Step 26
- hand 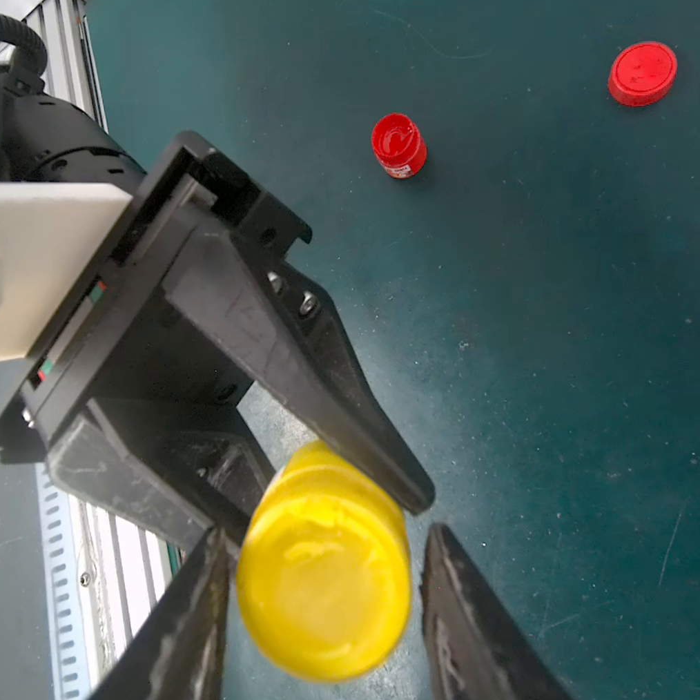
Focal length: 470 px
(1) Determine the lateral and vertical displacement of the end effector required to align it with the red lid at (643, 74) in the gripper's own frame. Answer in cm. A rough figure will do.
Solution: right by 20, up by 7
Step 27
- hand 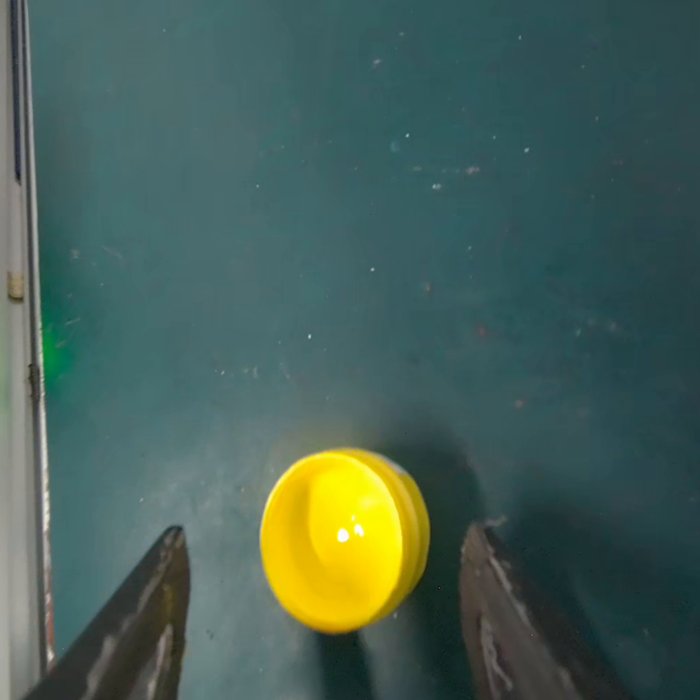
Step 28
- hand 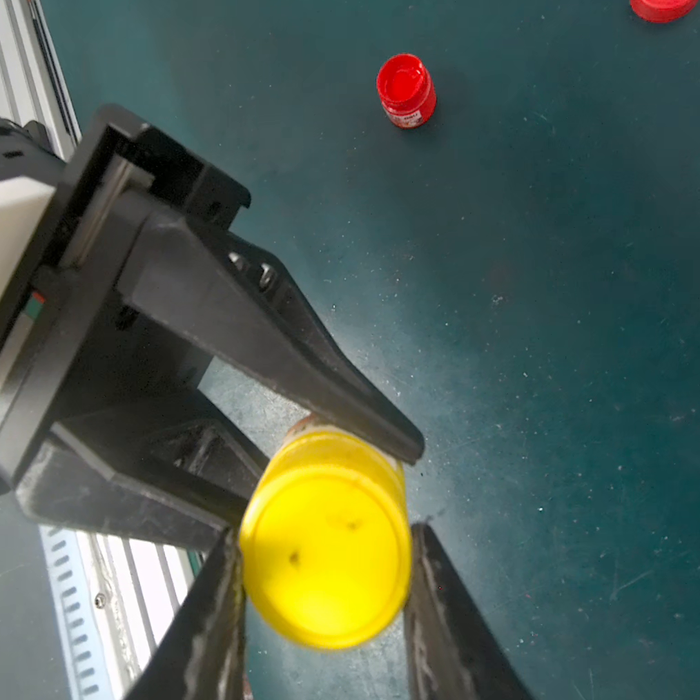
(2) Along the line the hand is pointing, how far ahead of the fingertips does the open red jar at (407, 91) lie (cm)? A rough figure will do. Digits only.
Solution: 25
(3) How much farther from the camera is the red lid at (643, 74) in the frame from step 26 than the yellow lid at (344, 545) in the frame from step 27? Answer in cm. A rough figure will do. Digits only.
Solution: 18
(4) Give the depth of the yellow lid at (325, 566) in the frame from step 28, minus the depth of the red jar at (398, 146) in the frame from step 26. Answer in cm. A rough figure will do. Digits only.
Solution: -23
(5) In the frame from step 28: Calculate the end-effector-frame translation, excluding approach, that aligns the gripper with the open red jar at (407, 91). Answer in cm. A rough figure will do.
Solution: right by 6, up by 6
